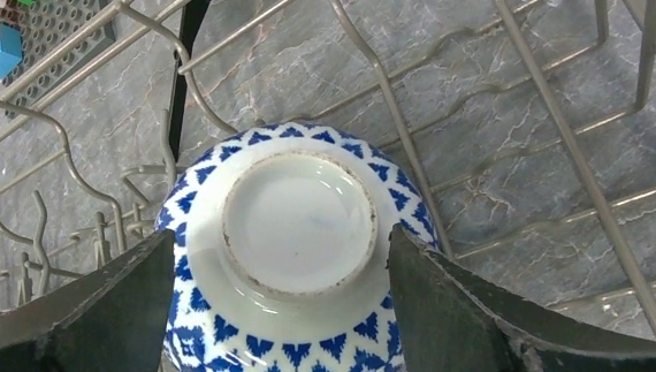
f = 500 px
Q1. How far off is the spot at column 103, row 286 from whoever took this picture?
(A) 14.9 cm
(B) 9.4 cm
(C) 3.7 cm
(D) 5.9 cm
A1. B

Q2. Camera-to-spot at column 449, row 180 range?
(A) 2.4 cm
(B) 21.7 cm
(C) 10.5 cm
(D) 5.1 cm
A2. B

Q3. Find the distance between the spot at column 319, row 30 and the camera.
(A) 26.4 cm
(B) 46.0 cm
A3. A

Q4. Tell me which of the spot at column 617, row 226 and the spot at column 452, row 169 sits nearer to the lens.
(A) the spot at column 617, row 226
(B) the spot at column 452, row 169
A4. A

